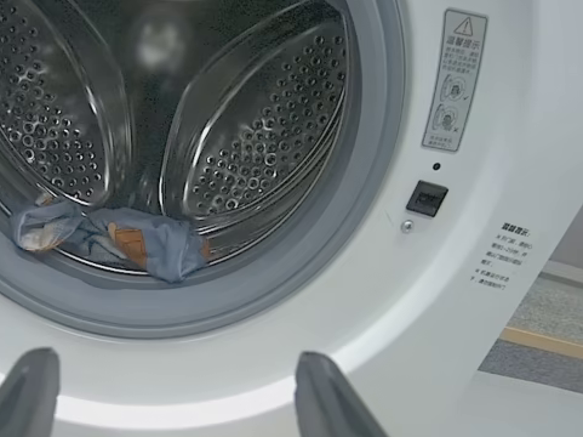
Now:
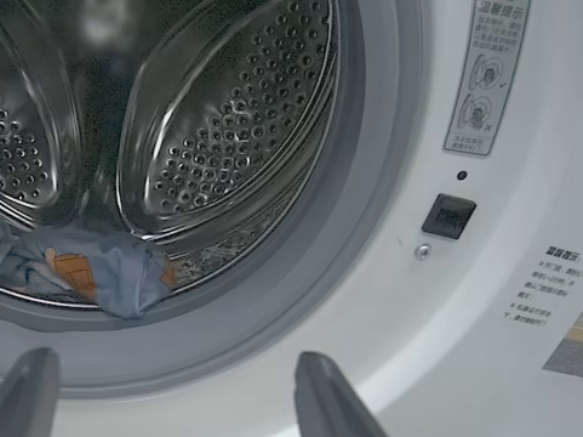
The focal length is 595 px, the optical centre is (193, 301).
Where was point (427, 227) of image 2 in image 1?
[410, 206]
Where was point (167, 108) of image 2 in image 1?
[207, 123]
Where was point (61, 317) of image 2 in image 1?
[117, 279]
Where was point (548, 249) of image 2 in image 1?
[503, 225]
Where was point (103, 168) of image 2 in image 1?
[148, 173]
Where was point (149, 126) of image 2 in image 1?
[191, 137]
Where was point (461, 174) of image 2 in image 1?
[435, 165]
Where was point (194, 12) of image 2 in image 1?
[234, 42]
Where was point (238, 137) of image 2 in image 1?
[267, 150]
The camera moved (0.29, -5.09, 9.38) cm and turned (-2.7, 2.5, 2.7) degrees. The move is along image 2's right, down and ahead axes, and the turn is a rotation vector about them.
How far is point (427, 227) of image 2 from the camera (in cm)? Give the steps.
Same point in image 1: (410, 206)
Lens distortion: small
Without the rotation = (410, 206) rotated by (2.7, -2.5, -2.7) degrees = (378, 169)
Shift in y = 169 - 227 = -58 px
Pixels from centre = 169 - 301 = -132 px
Depth = (focal length * move down - pixels from centre * move ahead) / shift = (595 * (-5.09) - (-132) * 9.38) / (-58) = (-3028.55 - (-1238.16)) / (-58) = -1790.39 / (-58) = 30.9 cm
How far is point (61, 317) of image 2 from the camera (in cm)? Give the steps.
Same point in image 1: (117, 279)
Lens distortion: small
Without the rotation = (117, 279) rotated by (2.7, -2.5, -2.7) degrees = (89, 255)
Shift in y = 255 - 317 = -62 px
Pixels from centre = 255 - 301 = -46 px
Depth = (focal length * move down - pixels from centre * move ahead) / shift = (595 * (-5.09) - (-46) * 9.38) / (-62) = (-3028.55 - (-431.48)) / (-62) = -2597.07 / (-62) = 41.9 cm
